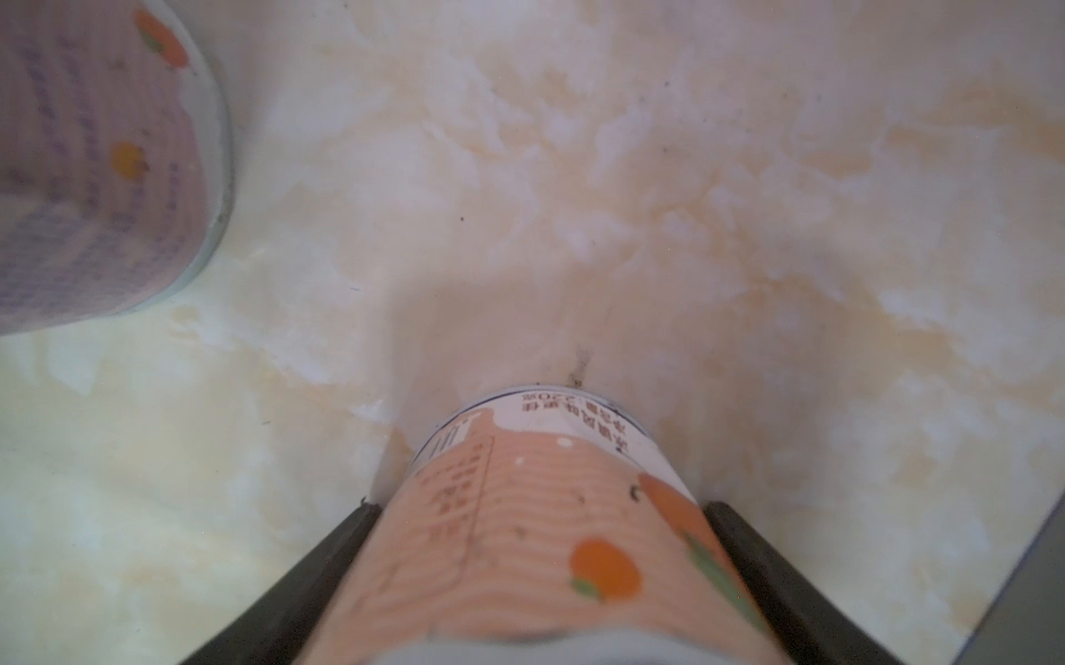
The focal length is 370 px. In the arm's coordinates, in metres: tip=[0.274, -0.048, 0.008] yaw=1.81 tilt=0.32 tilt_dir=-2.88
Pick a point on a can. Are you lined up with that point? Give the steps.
Can: pixel (116, 162)
Going straight down, the gripper lands at: (534, 520)
Offset right in the picture ≈ -0.070 m
Offset up in the picture ≈ 0.079 m
Picture right, in the arm's axes = (cos(yaw), sin(yaw)) = (cos(1.81), sin(1.81)) = (-0.237, 0.972)
Picture up, in the arm's axes = (-sin(yaw), cos(yaw)) = (-0.972, -0.237)
Move = offset right × picture right + offset up × picture up = -0.070 × (-0.237, 0.972) + 0.079 × (-0.972, -0.237) = (-0.060, -0.087) m
Goal = tip + move = (0.274, -0.048) + (-0.060, -0.087) = (0.214, -0.135) m
Distance to move = √((-0.060)² + (-0.087)²) = 0.106 m
Lined up (within 0.02 m)? 0.106 ≥ 0.02, so no
